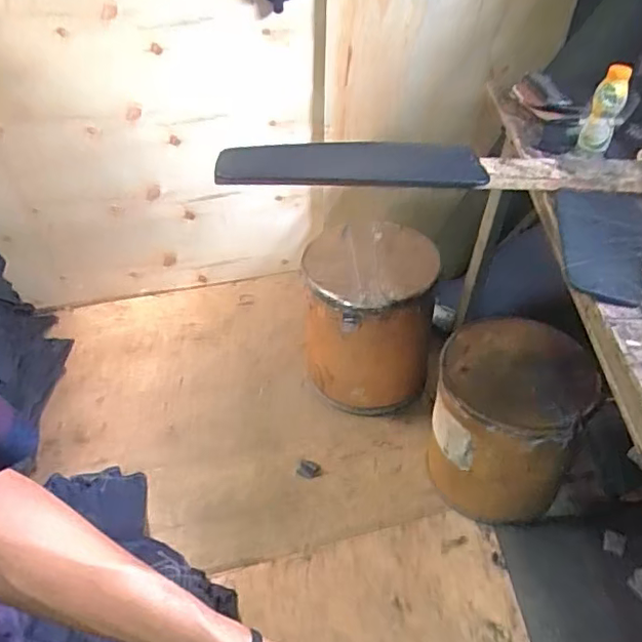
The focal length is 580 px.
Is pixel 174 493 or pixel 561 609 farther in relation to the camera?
pixel 174 493

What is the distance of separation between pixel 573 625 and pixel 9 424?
1.372 metres

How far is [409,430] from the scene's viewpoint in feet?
5.966

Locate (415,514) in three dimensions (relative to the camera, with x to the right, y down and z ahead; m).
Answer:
(0.255, 0.520, 1.549)

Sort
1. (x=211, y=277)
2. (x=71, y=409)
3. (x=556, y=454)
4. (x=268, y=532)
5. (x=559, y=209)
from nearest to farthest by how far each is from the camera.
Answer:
(x=559, y=209)
(x=556, y=454)
(x=268, y=532)
(x=71, y=409)
(x=211, y=277)

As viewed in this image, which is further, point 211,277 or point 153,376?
point 211,277

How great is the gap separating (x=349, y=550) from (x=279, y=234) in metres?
1.161

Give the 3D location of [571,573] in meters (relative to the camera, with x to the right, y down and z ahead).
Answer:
(0.599, 0.603, 1.375)

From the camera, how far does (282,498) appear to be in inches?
64.47

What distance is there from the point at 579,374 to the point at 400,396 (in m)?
0.628

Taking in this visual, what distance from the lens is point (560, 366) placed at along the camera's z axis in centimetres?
133.4

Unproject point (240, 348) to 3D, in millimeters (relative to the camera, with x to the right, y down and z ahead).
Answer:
(-288, 97, 2065)

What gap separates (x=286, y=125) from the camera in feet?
6.054

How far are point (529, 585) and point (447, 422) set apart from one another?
437 millimetres

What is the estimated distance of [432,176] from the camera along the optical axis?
106.2 cm

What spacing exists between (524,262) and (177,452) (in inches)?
45.86

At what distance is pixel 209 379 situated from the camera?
1.985 metres

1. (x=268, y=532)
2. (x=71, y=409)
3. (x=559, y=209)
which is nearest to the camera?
(x=559, y=209)

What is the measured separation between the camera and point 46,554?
375 millimetres

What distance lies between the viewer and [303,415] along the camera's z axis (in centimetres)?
187.2

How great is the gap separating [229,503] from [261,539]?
0.146 m

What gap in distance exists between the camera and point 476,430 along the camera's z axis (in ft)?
4.391

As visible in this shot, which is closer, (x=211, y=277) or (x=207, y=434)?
(x=207, y=434)
